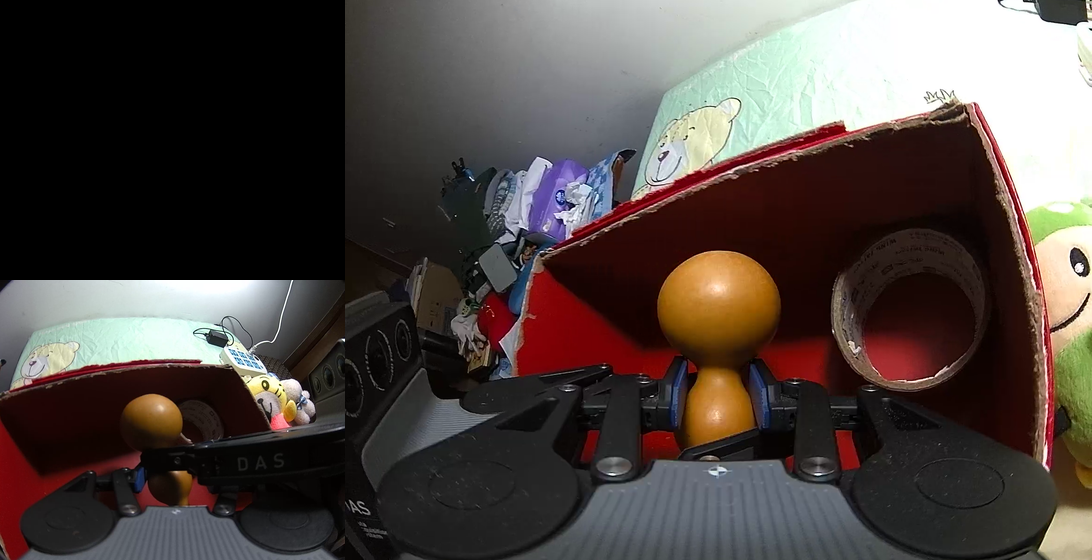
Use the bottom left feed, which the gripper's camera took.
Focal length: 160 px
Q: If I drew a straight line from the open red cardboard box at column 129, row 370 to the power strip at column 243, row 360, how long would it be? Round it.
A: 42 cm
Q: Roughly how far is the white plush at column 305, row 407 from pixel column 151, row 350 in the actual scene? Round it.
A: 40 cm
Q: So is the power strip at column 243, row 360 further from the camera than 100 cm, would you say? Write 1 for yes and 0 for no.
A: 0
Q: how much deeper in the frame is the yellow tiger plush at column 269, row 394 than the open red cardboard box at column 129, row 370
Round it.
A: 13 cm
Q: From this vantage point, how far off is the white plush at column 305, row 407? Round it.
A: 30 cm
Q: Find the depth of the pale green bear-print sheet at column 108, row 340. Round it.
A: 34 cm
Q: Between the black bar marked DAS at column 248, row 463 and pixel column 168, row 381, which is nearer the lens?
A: the black bar marked DAS at column 248, row 463
